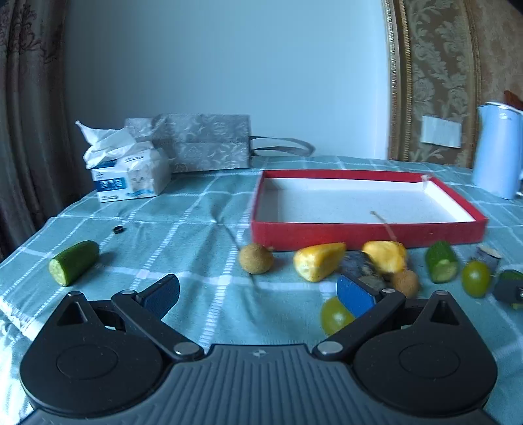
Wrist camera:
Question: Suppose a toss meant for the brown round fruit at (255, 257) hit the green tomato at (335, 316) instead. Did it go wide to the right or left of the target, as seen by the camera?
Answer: right

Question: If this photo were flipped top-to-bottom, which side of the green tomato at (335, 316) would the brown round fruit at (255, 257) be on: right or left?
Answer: left

